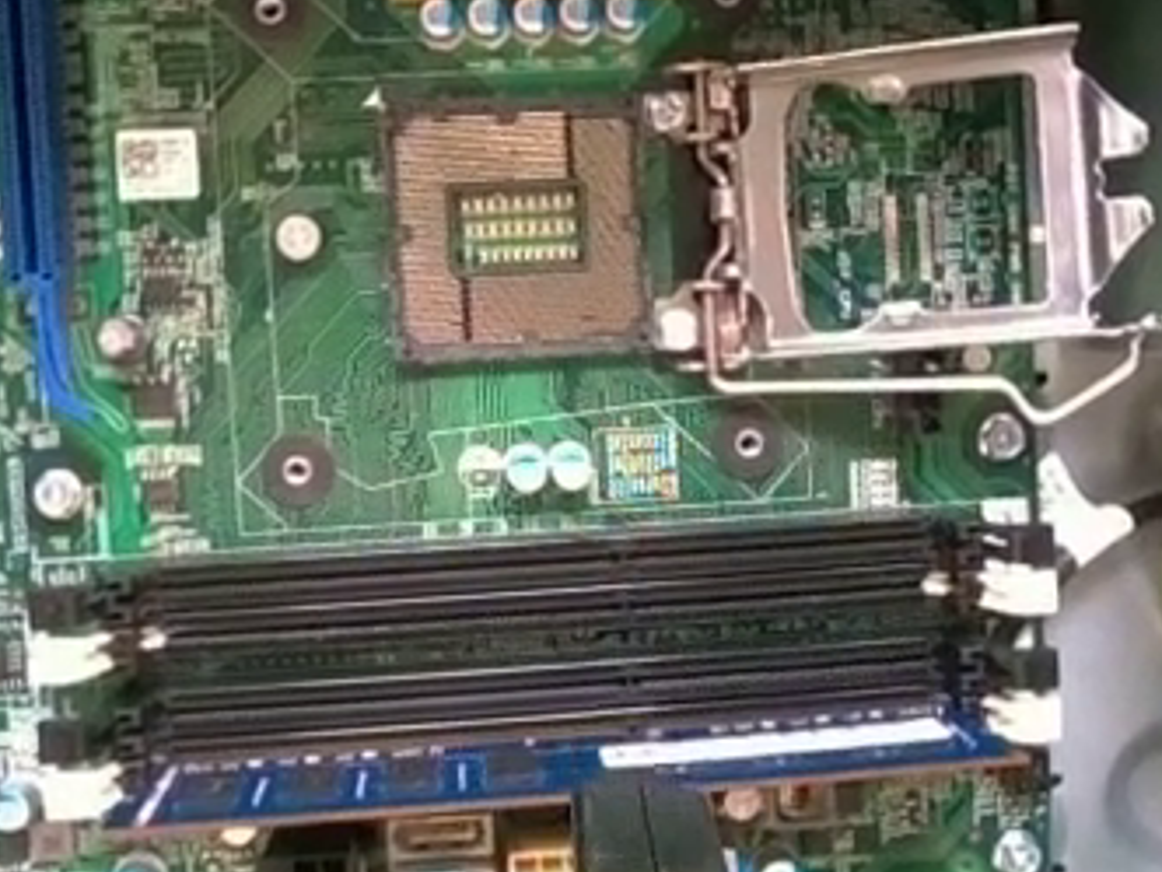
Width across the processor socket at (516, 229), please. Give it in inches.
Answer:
1.6 in
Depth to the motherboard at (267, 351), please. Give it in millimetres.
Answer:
228 mm
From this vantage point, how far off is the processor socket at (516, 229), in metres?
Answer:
0.228 m
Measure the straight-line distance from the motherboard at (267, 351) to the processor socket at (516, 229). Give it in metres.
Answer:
0.046 m
